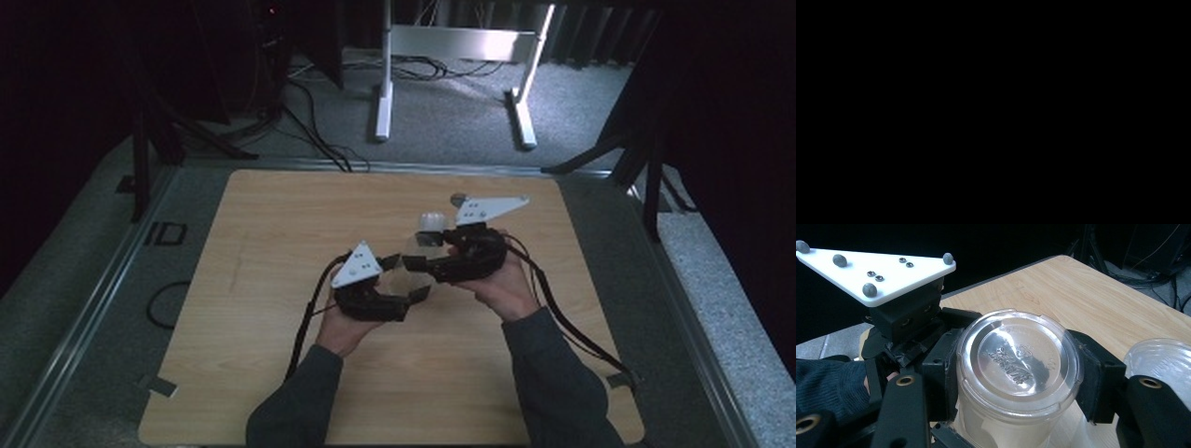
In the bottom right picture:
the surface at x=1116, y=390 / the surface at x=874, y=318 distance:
5.6in
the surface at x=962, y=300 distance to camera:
20.4in
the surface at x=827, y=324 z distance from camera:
41.5in
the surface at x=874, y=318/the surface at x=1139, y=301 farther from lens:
the surface at x=1139, y=301
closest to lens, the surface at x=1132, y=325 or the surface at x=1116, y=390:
the surface at x=1116, y=390
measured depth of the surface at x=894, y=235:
40.7in
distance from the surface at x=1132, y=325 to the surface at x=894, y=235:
44.3in
